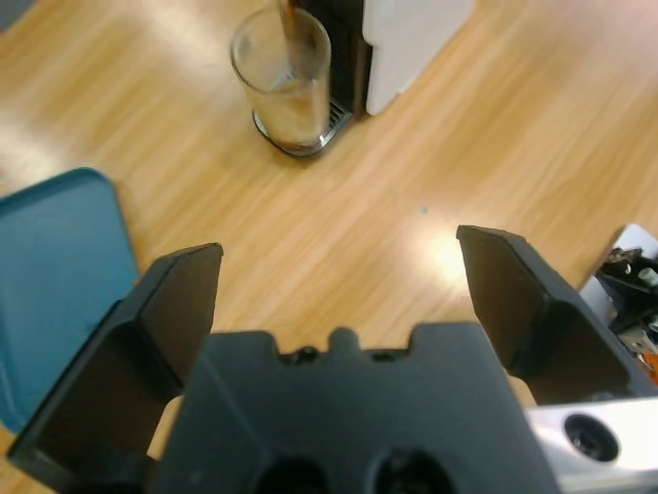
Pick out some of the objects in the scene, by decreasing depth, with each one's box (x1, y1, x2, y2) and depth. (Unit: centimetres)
1. blue plastic tray: [0, 168, 139, 432], 30.8 cm
2. clear glass cup: [230, 8, 331, 151], 30.2 cm
3. white coffee machine: [294, 0, 475, 156], 23.2 cm
4. black plastic part: [458, 225, 658, 404], 7.8 cm
5. black plastic part: [8, 244, 222, 493], 6.3 cm
6. black plastic part: [153, 323, 558, 494], 4.5 cm

